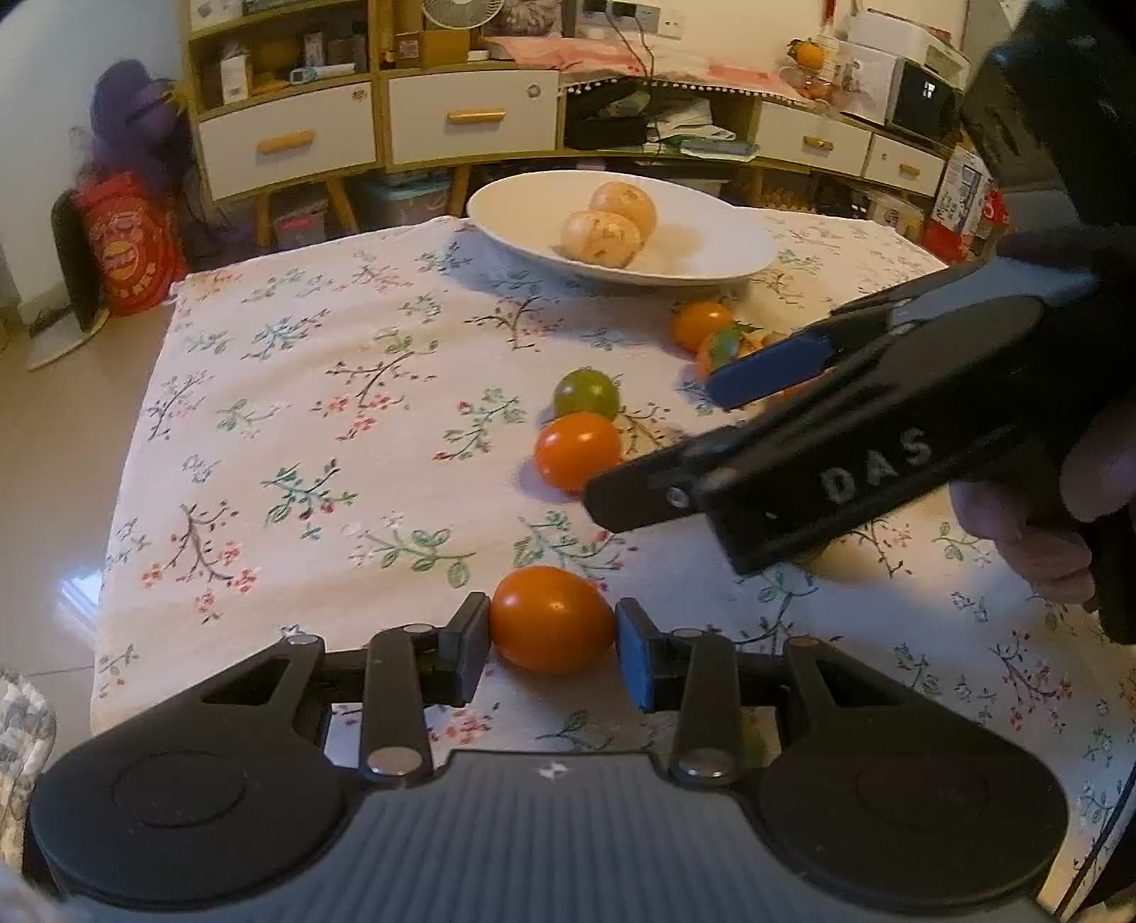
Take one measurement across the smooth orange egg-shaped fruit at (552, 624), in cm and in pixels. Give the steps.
True size: about 3.1 cm
Edge pixels: (552, 566), (552, 675)
Size in pixels = 675 - 566 = 109 px
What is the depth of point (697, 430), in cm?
24.0
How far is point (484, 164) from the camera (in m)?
1.031
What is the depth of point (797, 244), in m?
0.413
